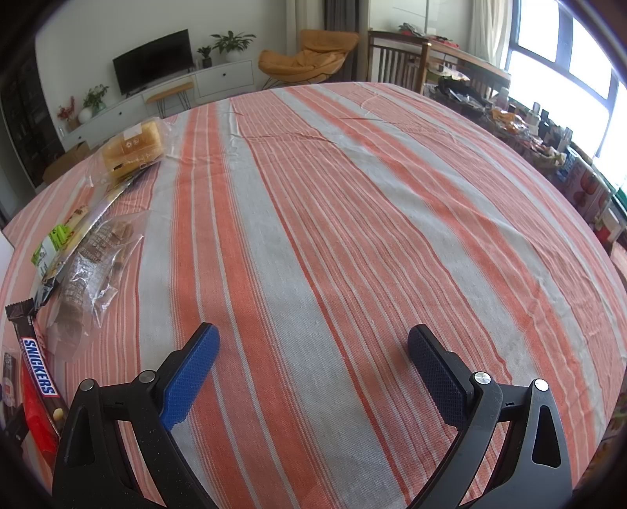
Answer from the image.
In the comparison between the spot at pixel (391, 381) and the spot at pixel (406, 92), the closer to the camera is the spot at pixel (391, 381).
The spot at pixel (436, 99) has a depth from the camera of 51.2cm.
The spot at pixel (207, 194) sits 18.5cm from the camera.
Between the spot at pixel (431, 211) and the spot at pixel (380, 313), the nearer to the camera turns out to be the spot at pixel (380, 313).
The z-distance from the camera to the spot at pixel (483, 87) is 153.1cm.
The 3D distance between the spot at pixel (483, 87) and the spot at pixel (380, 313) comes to 290.1cm.
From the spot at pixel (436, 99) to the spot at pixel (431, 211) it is 60.8cm.
